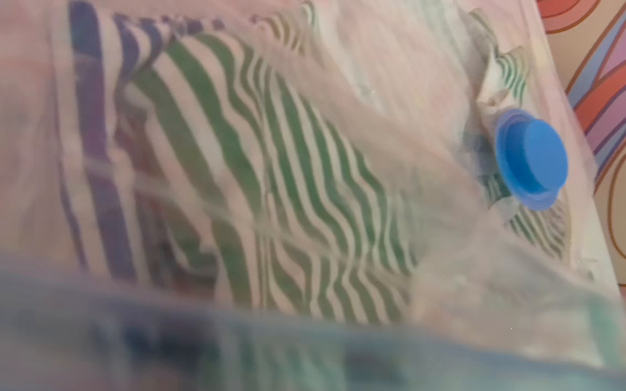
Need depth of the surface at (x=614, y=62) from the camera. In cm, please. Around 45.1 centimetres.
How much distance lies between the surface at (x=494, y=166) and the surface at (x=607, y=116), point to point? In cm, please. 32.6 centimetres
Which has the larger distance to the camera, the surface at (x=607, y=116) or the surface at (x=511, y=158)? I think the surface at (x=607, y=116).
